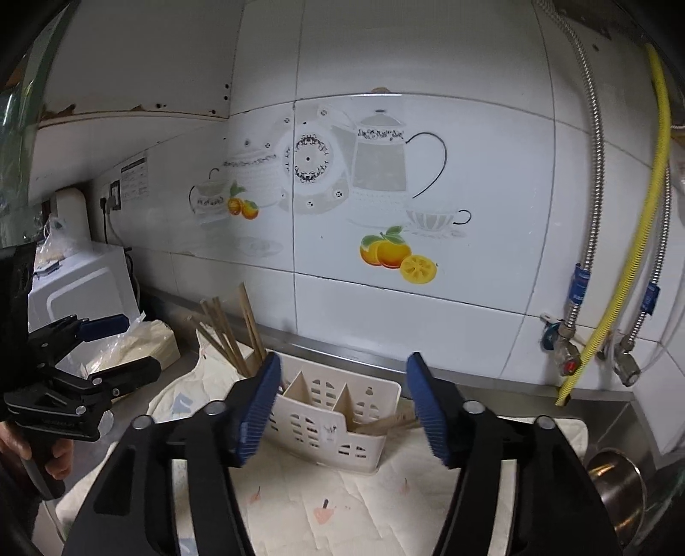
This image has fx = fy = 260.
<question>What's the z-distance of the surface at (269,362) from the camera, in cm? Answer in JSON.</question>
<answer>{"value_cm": 11.1}</answer>
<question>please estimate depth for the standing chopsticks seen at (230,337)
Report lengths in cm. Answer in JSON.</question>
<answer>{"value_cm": 27.9}</answer>
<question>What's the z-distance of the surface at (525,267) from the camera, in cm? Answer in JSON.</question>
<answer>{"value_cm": 26.3}</answer>
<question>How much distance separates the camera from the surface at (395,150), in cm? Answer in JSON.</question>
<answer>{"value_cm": 27.2}</answer>
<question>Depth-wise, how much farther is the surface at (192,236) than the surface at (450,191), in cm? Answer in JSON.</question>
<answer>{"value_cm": 17.8}</answer>
